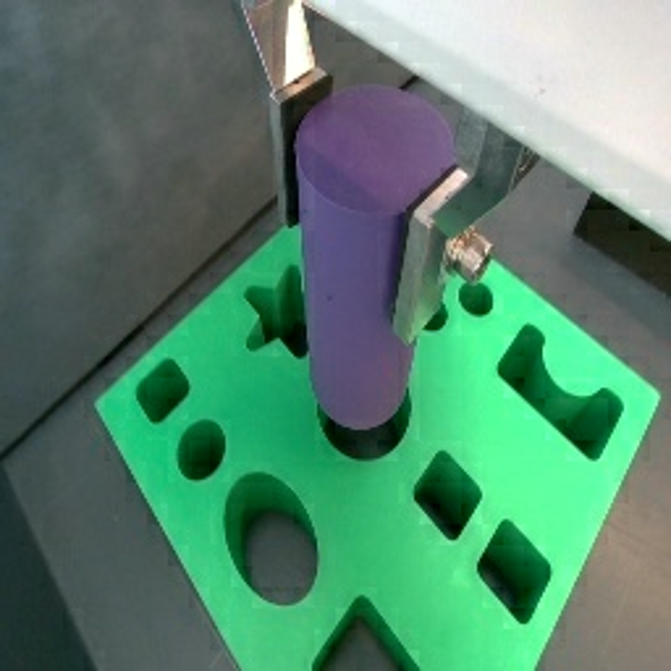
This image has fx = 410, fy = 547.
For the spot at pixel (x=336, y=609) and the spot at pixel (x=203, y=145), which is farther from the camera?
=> spot at pixel (x=203, y=145)
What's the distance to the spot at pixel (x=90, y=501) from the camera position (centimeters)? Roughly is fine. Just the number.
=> 26
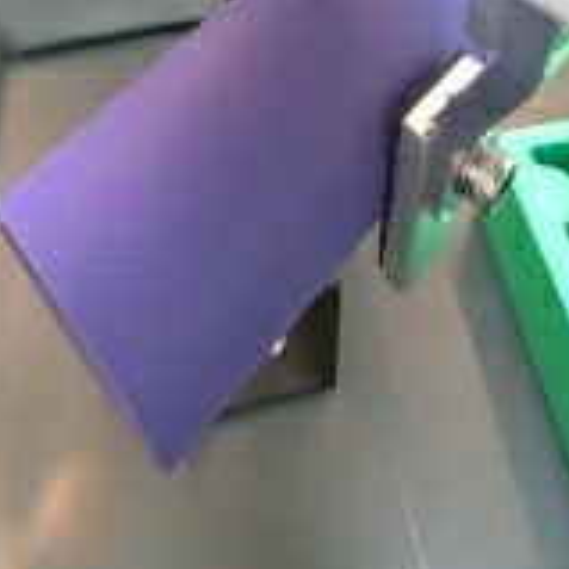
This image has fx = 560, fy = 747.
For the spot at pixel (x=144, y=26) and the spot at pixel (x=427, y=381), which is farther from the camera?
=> spot at pixel (x=144, y=26)
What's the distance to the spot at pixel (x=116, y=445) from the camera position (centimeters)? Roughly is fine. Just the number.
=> 32
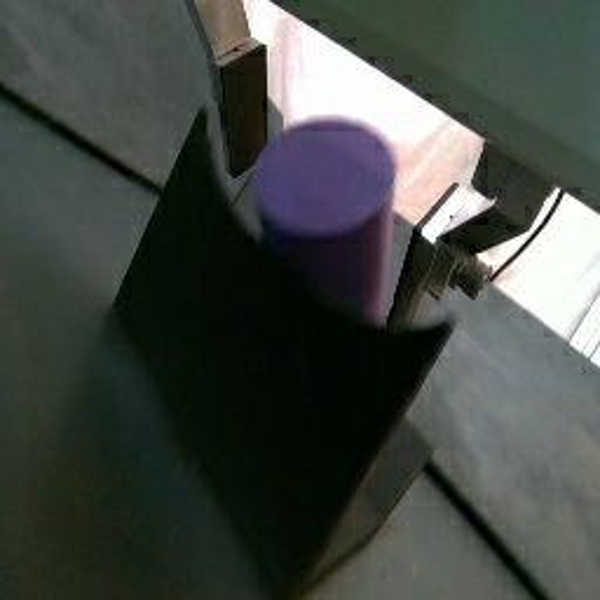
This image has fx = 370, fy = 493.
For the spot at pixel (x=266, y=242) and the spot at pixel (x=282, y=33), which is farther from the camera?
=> spot at pixel (x=282, y=33)
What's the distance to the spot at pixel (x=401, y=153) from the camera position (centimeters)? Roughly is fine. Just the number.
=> 57
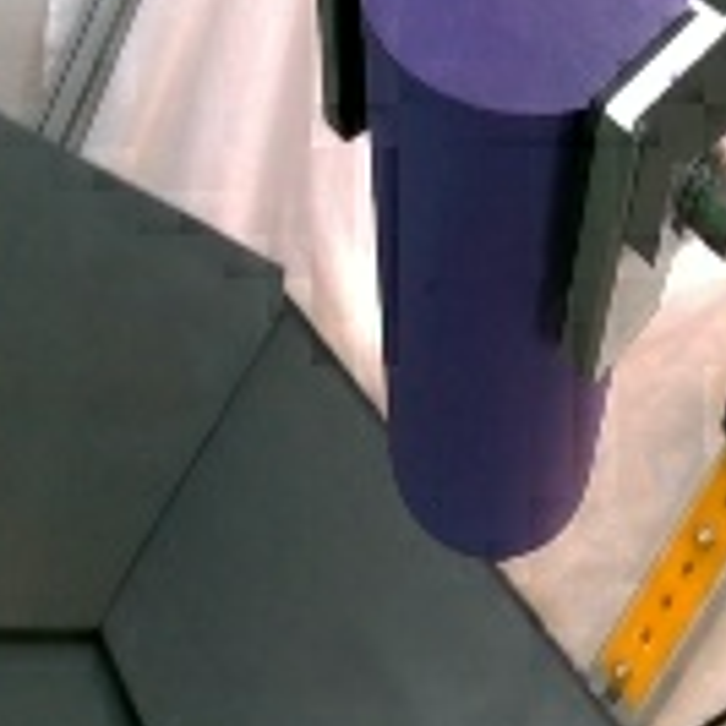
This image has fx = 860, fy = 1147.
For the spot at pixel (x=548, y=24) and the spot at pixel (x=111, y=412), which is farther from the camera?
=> spot at pixel (x=111, y=412)
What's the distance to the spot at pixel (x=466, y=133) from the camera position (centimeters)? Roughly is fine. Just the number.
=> 12
